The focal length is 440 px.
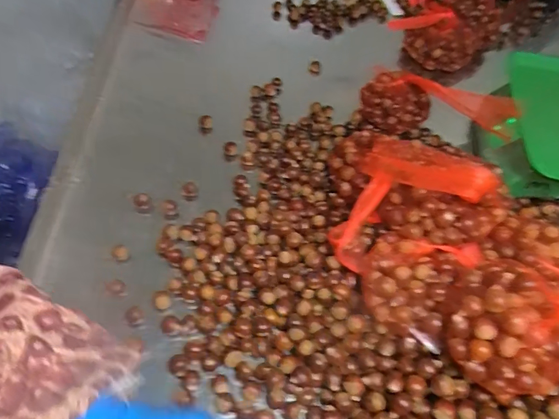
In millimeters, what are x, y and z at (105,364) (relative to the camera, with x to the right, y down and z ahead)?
(-123, 109, 307)

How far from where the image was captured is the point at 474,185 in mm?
477

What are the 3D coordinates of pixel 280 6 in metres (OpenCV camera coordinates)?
(0.002, -0.432, 0.927)

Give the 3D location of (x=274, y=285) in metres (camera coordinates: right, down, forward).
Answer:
(-0.007, 0.097, 0.553)

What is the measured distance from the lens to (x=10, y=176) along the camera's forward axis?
1.050 m

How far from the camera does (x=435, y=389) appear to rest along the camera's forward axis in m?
0.450

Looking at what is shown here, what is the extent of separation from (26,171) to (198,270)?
2.409 ft

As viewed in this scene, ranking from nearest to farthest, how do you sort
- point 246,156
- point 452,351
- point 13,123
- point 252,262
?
point 452,351, point 252,262, point 246,156, point 13,123

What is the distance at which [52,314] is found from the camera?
1.107 feet

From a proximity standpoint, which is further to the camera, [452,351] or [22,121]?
[22,121]

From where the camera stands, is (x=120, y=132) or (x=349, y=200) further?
(x=120, y=132)

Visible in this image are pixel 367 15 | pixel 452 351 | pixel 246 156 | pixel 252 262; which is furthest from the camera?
pixel 367 15

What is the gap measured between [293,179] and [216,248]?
6.34 inches

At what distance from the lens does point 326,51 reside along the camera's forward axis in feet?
3.325

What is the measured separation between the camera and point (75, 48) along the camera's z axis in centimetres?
112.6

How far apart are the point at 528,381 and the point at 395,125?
449 mm

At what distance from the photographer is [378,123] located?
0.744 meters

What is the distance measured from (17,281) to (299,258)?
0.323m

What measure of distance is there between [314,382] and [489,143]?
0.472m

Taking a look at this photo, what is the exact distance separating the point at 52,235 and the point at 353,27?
0.726 meters

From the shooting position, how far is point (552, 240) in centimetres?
52.4

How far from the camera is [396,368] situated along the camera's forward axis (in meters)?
0.476

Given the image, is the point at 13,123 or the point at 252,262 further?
the point at 13,123
